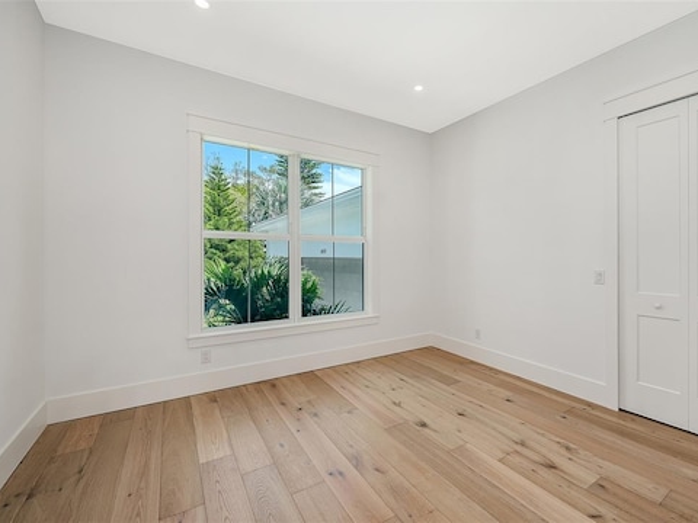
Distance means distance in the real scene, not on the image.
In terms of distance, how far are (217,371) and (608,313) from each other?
10.8ft

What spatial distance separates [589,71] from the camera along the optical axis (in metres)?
2.38

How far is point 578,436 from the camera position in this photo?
1.92 metres

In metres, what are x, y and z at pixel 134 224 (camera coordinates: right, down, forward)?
(-1.62, -0.29, 2.79)

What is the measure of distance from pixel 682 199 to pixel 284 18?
2.97 metres

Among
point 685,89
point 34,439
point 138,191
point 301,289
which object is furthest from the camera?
point 301,289

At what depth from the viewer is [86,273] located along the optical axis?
2664mm

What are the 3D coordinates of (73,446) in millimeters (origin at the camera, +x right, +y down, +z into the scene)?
(-1647, 1135, 2257)

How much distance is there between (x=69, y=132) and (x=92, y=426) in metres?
2.07

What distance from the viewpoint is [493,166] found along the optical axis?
3.26 metres

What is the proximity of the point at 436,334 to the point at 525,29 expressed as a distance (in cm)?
322

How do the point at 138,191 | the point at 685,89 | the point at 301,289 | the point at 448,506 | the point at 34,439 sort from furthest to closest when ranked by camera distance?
the point at 301,289, the point at 138,191, the point at 34,439, the point at 685,89, the point at 448,506

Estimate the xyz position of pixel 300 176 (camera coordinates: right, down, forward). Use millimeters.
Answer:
(-463, -892, 3493)

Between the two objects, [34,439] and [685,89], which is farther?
[34,439]

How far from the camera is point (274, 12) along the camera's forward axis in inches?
88.0

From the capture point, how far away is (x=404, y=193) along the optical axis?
157 inches

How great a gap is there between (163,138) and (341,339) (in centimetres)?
243

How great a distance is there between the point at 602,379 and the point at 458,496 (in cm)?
167

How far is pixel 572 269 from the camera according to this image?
253 centimetres

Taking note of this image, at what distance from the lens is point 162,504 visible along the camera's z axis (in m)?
1.68

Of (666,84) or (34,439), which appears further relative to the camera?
(34,439)

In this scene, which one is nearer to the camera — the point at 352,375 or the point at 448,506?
the point at 448,506

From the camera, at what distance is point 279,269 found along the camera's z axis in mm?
3473
